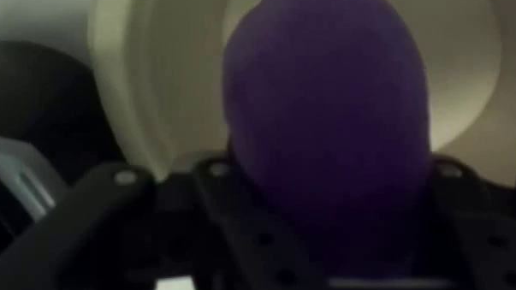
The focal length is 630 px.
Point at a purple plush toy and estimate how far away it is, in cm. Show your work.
Position in the image: (322, 73)
Edges: (230, 132), (428, 121)
Apparent span = sqrt((428 - 230)^2 + (132 - 121)^2) = 198 px
Actual span ≈ 4.1 cm
Distance = focal length * actual span / apparent span = 630 * 4.1 / 198 = 13.0 cm
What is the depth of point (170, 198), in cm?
12.3
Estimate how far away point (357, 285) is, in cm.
9.7
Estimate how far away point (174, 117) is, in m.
0.215
